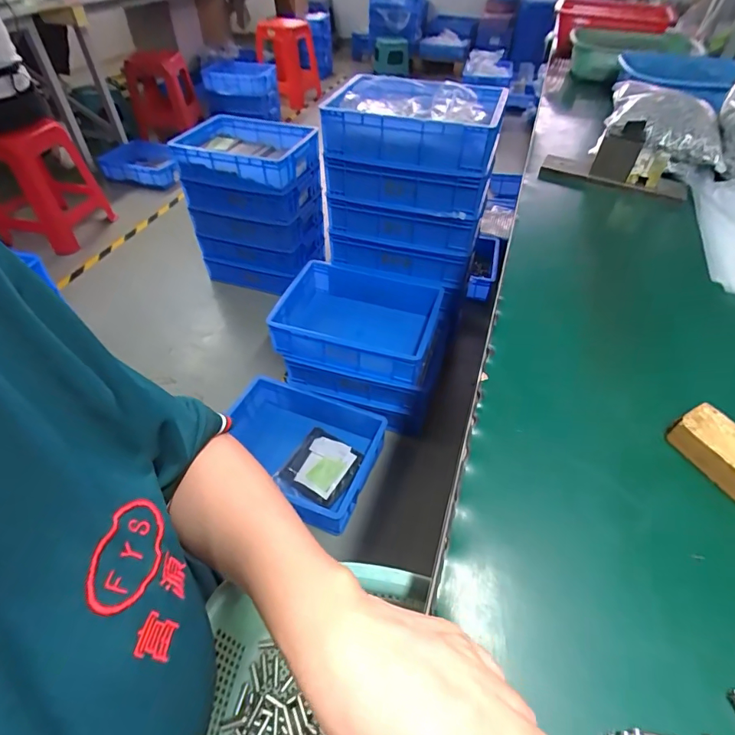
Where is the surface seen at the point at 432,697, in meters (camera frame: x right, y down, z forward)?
(0.028, 0.142, 0.188)

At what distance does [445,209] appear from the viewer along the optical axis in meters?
1.077

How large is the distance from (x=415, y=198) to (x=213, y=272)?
0.951 metres

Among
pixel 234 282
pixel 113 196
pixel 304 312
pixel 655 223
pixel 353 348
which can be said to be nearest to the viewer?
pixel 655 223

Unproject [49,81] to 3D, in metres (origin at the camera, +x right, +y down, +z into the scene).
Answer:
(-1.461, -1.313, 2.009)

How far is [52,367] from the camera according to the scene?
0.636ft

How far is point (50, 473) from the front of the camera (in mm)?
178

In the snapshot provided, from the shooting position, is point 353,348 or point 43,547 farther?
point 353,348

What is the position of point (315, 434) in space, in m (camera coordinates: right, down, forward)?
(-0.143, 0.185, 1.208)

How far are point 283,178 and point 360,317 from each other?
500 mm

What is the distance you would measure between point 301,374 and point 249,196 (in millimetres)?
649

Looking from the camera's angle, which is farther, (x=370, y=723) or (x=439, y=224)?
(x=439, y=224)

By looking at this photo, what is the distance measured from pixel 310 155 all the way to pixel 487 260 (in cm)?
74.6

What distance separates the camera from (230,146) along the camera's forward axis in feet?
4.921

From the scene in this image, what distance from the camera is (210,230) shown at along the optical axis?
60.98 inches

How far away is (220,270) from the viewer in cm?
168.3

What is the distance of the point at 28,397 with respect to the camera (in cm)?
18.3

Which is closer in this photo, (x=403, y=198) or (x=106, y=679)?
(x=106, y=679)

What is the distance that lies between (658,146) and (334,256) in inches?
32.03

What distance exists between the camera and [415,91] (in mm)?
1109

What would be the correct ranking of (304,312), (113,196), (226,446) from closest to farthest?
(226,446) → (304,312) → (113,196)

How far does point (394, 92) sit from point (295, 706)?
51.85 inches

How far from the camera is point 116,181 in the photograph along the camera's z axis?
84.63 inches
